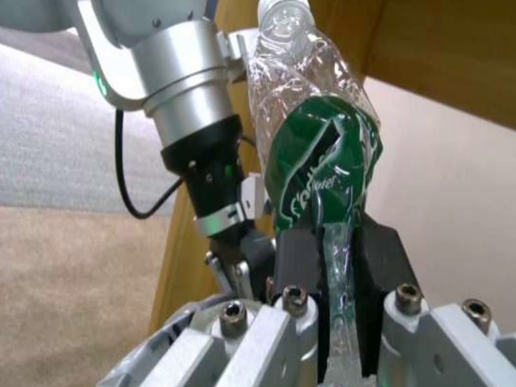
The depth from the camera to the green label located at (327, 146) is 11.2 cm.
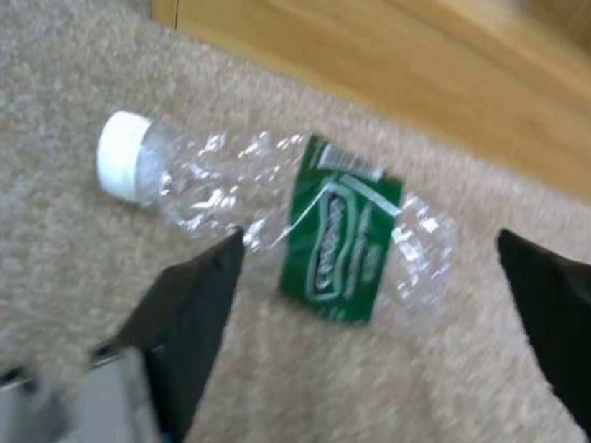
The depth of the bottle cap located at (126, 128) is 15.6 cm.
